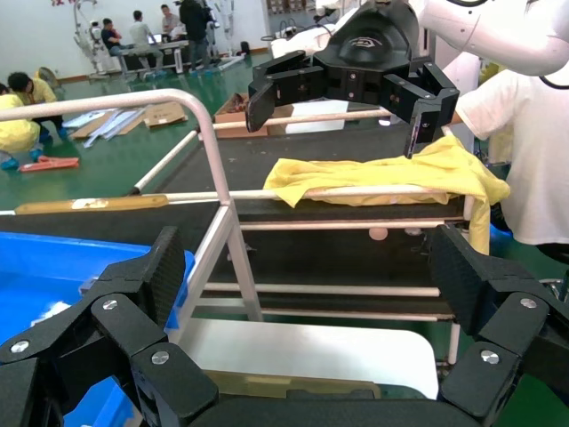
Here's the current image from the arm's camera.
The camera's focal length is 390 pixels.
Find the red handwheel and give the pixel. Not found
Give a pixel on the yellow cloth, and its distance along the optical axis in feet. column 386, row 173, 4 feet
